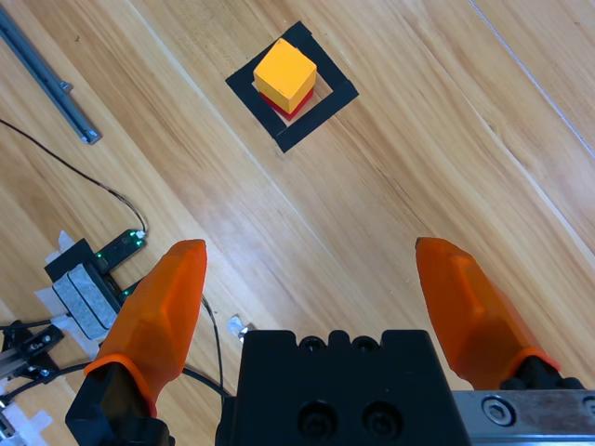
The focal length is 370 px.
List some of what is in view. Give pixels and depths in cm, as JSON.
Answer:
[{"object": "metal rail", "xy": [41, 76], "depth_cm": 37.9}]

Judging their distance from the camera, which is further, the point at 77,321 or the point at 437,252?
the point at 77,321

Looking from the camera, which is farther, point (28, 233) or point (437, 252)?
point (28, 233)

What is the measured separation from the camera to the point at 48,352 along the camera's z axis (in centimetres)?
39.6

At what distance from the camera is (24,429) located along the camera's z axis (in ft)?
1.314

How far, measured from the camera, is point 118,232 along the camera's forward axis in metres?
0.394

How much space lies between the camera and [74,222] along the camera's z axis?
39.5 cm

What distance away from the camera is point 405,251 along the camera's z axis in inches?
15.37

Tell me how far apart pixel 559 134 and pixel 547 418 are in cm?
41.2

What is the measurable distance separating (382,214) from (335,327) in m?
0.132

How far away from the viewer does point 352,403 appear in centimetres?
6.7

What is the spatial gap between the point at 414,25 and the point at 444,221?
8.36 inches

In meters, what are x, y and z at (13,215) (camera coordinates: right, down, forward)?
(-0.312, -0.017, 0.395)

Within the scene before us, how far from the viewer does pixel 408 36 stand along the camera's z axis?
0.387 metres

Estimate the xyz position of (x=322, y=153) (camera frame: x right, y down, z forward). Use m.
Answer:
(0.026, -0.082, 0.390)

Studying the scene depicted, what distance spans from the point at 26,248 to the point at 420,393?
458mm

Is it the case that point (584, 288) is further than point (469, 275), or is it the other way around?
point (584, 288)

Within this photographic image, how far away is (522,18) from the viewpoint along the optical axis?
1.257 feet
